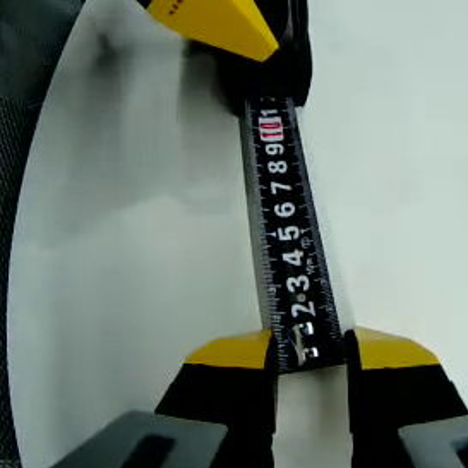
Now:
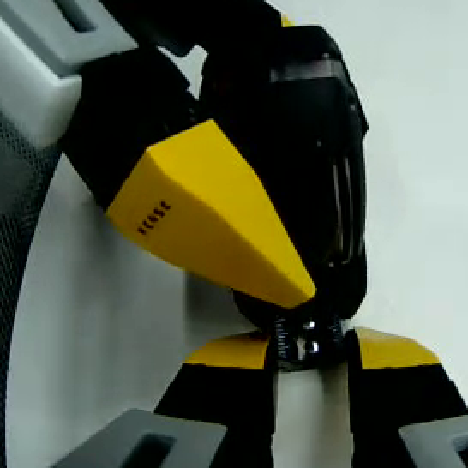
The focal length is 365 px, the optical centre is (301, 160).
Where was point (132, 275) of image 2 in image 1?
[135, 103]
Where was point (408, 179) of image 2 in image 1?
[353, 26]
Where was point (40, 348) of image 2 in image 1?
[54, 175]
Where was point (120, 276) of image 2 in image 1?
[126, 106]
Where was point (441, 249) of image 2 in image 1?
[378, 70]
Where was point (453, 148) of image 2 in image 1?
[392, 9]
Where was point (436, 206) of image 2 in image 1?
[375, 44]
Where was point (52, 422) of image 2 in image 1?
[60, 233]
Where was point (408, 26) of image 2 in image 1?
out of view
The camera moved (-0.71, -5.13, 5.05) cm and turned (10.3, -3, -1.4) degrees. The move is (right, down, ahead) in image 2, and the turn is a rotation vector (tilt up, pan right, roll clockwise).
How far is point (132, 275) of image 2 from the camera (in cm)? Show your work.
In image 1: (135, 103)
Lens distortion: too large to triangulate
Estimated depth ≈ 14.6 cm
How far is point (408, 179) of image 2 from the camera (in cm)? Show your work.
In image 1: (353, 26)
Lens distortion: too large to triangulate
Estimated depth ≈ 17.2 cm
